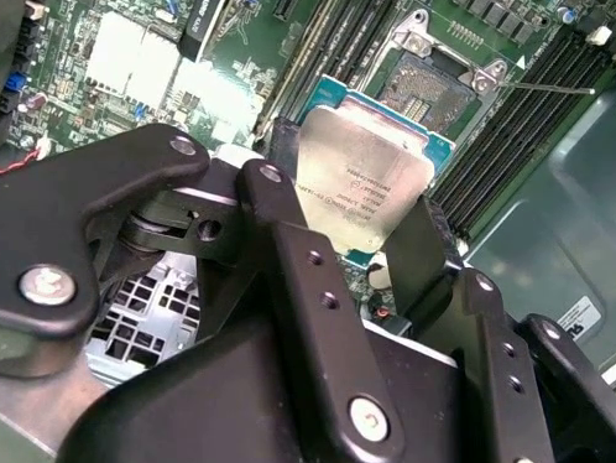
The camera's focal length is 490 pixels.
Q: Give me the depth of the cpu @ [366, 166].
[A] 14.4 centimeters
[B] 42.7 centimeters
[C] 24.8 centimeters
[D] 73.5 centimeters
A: [A] 14.4 centimeters
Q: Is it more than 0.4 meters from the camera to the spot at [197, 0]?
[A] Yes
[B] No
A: [B] No
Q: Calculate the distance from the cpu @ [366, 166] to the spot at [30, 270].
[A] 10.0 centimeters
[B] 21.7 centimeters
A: [A] 10.0 centimeters
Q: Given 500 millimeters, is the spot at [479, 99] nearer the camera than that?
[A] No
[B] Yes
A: [B] Yes
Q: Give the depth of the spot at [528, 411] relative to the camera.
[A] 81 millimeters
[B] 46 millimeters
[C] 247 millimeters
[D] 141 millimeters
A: [A] 81 millimeters
